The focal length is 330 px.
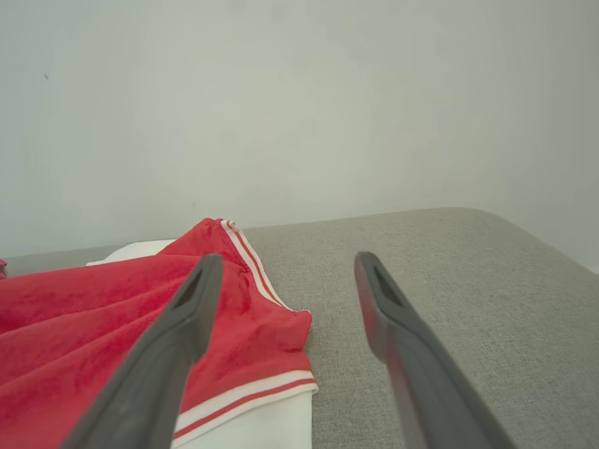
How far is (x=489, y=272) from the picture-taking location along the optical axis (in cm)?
32.4

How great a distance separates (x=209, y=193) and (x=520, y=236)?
0.50 metres

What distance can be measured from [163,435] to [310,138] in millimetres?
578

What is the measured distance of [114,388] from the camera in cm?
6.2

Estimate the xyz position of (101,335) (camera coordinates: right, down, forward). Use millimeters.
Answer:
(-151, 85, 246)

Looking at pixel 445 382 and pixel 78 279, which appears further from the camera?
pixel 78 279

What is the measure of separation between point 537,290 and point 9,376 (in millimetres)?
431

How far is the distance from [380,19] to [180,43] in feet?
1.04

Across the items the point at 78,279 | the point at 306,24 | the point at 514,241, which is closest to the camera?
the point at 78,279

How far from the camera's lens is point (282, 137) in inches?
23.75

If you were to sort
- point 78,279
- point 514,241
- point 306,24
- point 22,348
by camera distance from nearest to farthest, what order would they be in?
point 22,348
point 78,279
point 514,241
point 306,24

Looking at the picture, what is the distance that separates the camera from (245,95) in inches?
22.69

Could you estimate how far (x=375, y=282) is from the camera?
0.09 meters

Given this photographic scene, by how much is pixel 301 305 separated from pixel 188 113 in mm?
432

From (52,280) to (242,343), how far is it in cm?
19.6

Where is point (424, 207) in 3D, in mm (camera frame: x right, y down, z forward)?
(247, -33, 663)

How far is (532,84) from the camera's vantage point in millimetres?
595

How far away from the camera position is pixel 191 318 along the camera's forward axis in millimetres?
83

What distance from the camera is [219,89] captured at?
1.871 feet

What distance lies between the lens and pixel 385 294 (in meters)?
0.09

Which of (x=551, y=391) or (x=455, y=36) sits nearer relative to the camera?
(x=551, y=391)

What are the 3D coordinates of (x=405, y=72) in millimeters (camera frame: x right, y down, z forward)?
(177, -252, 578)
